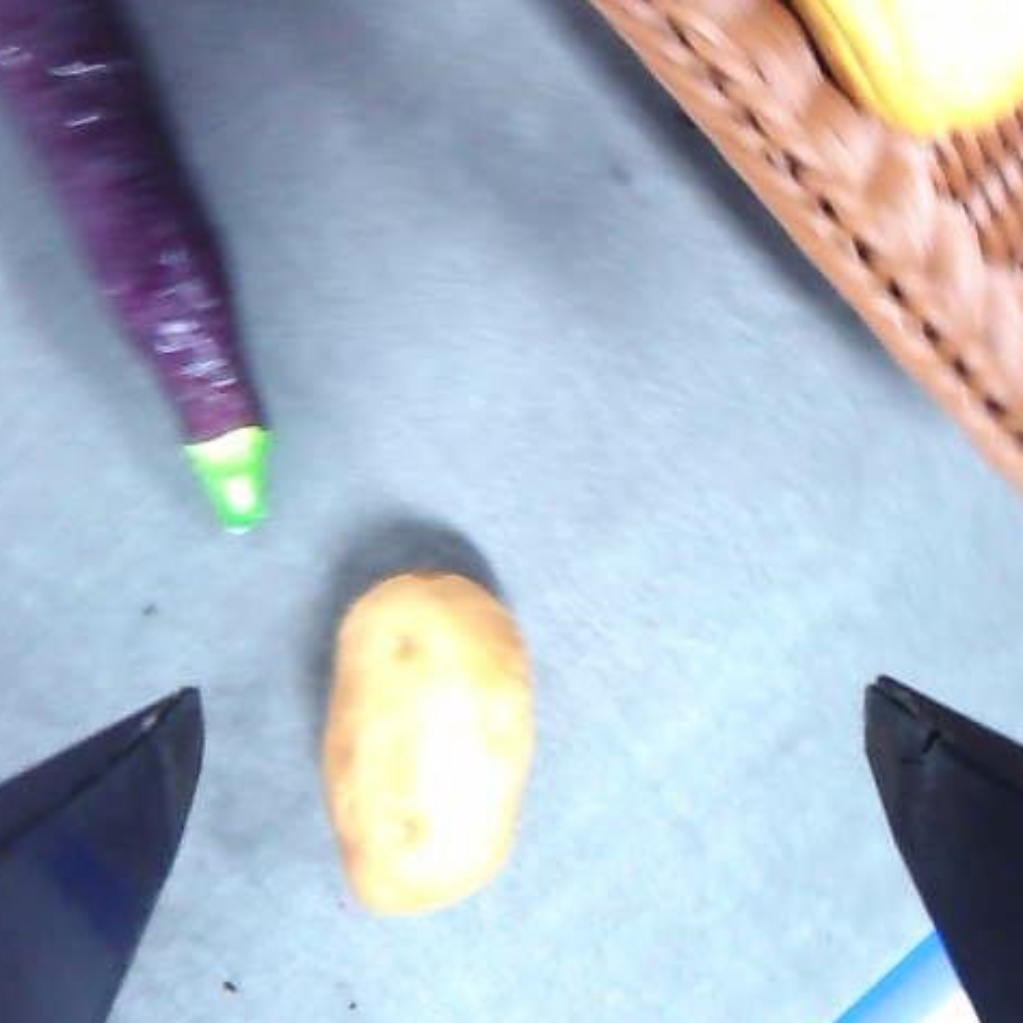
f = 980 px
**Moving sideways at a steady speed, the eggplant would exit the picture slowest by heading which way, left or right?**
right

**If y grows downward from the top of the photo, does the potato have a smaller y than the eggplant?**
no

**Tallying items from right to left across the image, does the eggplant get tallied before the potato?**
no

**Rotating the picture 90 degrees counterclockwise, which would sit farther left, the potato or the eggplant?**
the eggplant

